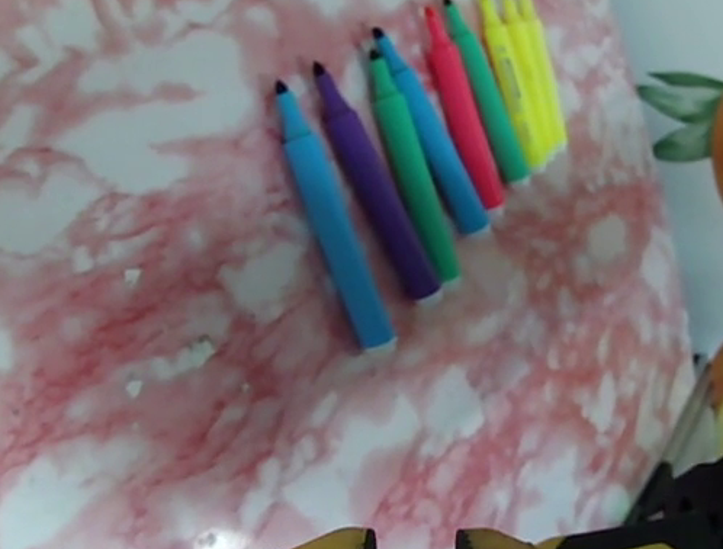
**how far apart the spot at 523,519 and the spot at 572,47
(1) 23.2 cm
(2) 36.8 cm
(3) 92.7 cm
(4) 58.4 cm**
(2) 36.8 cm

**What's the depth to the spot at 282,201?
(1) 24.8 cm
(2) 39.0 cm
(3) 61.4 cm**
(1) 24.8 cm

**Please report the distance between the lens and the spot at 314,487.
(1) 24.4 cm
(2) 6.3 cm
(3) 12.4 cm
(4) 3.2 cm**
(1) 24.4 cm

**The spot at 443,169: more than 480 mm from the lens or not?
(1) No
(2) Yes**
(1) No

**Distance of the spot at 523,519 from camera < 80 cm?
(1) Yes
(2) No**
(1) Yes

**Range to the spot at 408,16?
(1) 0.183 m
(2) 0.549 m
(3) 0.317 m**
(3) 0.317 m

